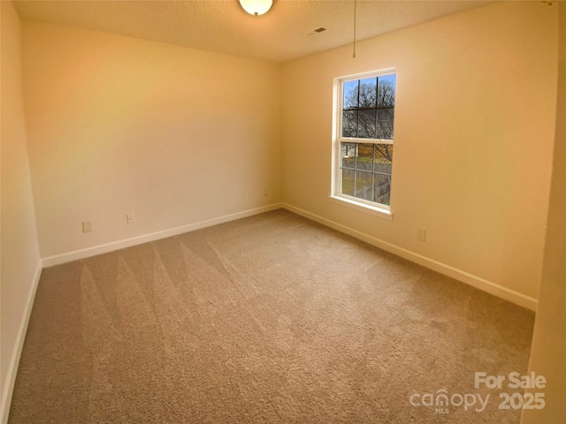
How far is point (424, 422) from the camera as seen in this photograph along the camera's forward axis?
1489 mm

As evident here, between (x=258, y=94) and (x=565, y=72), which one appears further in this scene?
(x=258, y=94)

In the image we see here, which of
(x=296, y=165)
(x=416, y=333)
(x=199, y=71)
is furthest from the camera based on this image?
(x=296, y=165)

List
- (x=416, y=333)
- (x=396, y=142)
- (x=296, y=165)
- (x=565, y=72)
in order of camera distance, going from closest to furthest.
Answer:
1. (x=565, y=72)
2. (x=416, y=333)
3. (x=396, y=142)
4. (x=296, y=165)

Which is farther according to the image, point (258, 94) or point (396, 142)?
point (258, 94)

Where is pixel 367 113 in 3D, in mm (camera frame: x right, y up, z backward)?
(990, 1156, -3639)

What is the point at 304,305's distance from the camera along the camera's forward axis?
2.46 meters

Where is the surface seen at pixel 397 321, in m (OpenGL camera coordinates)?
(0.83, -0.80, -2.24)

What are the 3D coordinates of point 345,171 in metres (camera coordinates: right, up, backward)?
(0.82, 0.53, -4.07)

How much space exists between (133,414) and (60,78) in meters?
3.05

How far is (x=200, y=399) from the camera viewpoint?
1.61m

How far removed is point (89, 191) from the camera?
3326 mm

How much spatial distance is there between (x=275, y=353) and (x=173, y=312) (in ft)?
3.00

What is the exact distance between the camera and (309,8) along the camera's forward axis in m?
2.49

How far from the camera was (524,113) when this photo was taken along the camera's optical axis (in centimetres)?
228

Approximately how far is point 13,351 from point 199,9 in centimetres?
270

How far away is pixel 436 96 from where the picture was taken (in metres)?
2.80

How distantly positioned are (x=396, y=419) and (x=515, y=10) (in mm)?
2812

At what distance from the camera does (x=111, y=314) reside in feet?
7.70

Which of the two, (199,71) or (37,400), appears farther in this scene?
(199,71)

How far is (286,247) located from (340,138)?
62.4 inches

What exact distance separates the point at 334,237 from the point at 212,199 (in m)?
1.75

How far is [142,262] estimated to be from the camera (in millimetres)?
3234
